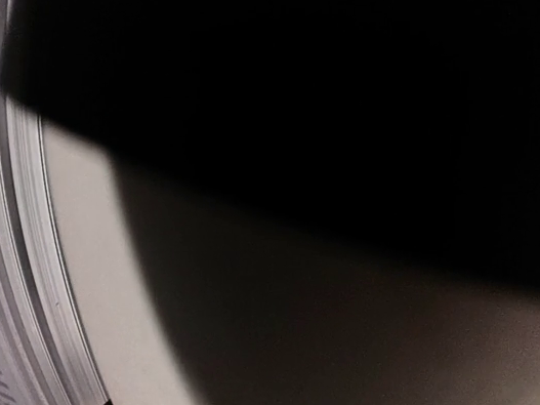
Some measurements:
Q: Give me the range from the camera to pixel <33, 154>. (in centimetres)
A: 11.3
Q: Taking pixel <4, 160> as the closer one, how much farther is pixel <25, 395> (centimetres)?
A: 3.3
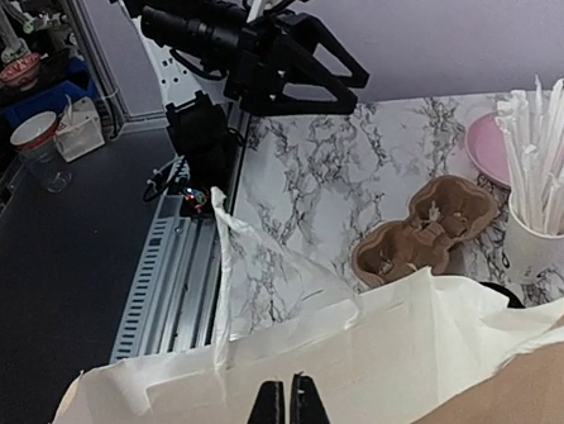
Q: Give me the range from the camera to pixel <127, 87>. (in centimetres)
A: 85.8
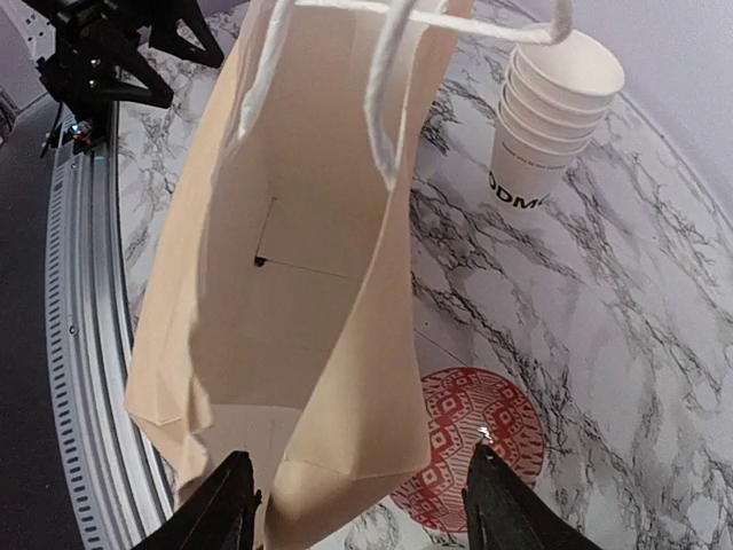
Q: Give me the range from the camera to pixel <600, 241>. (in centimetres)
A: 36.0
